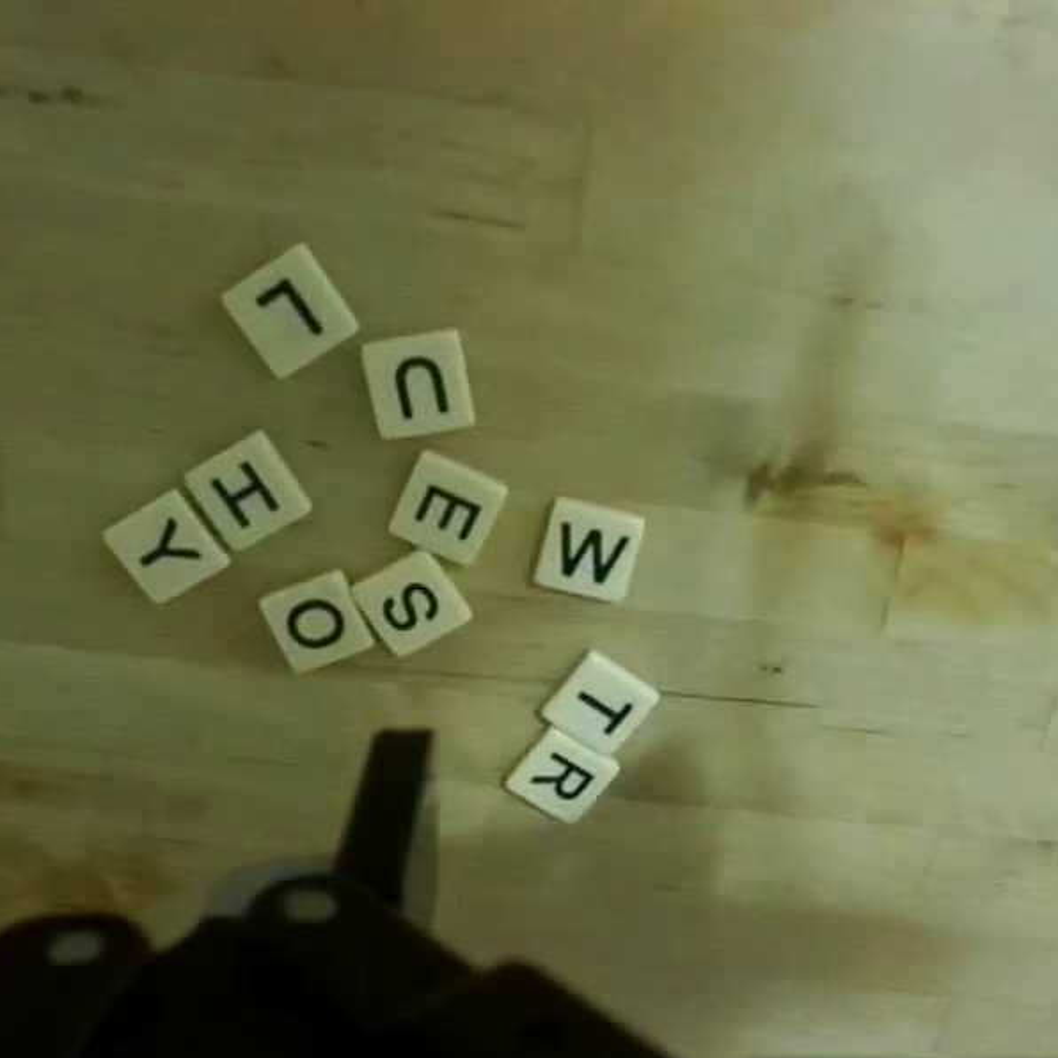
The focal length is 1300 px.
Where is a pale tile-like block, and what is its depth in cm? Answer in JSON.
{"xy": [450, 503], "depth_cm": 25.8}
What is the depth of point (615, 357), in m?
0.249
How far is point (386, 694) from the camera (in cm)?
28.2
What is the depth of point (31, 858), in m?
0.301
